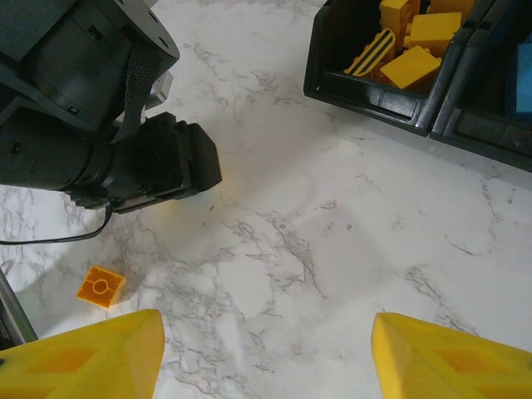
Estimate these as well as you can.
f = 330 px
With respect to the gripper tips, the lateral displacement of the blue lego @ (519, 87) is eighteen centimetres right.
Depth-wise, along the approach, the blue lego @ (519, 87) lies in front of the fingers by eighteen centimetres.
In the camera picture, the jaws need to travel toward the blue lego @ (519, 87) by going up.
